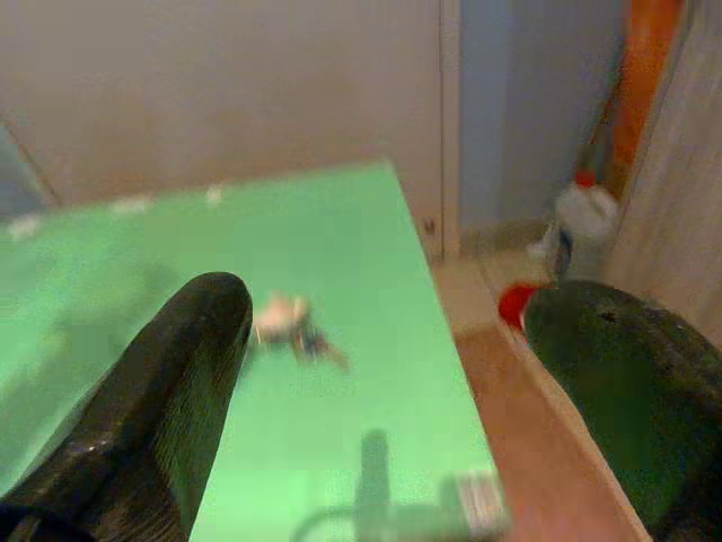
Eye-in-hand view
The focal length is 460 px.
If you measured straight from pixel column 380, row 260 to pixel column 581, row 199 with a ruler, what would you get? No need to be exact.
26 inches.
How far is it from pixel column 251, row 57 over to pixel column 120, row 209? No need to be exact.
17 inches.
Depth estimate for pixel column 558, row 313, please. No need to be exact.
4 inches.
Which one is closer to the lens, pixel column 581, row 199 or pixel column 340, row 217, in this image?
Pixel column 340, row 217.
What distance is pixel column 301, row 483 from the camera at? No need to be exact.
11 inches.
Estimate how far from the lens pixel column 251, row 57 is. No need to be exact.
34 inches.
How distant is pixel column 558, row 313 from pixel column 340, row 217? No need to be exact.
17 inches.
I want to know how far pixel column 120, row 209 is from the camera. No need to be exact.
24 inches.
